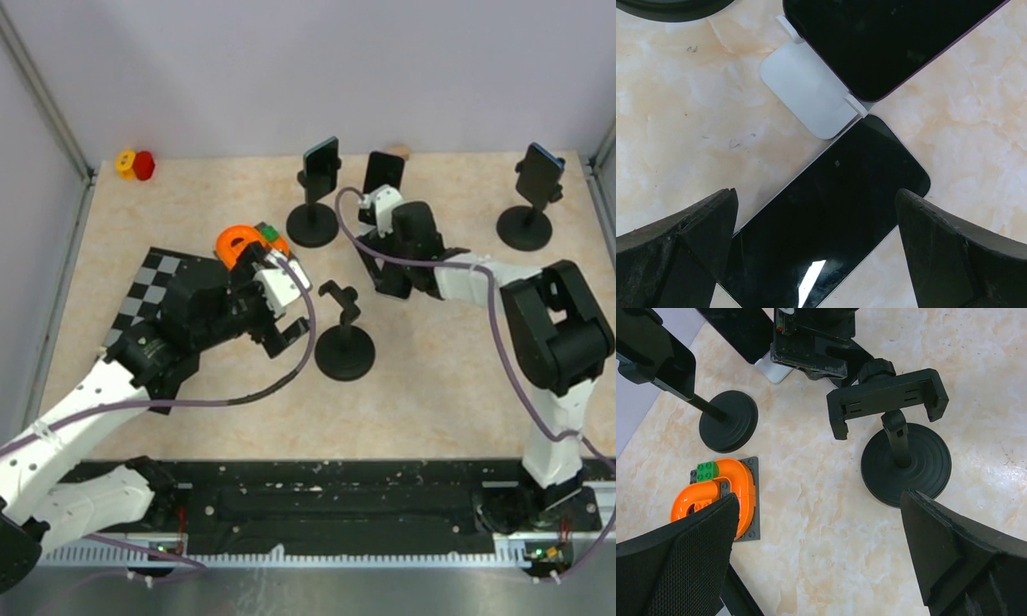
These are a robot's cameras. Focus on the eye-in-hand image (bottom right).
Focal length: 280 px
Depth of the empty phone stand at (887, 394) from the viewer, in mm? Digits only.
176

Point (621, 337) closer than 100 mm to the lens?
no

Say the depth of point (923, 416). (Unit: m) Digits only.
0.373

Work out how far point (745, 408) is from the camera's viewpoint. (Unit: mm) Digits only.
461

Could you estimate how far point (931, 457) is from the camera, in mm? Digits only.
342

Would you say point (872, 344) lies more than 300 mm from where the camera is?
yes

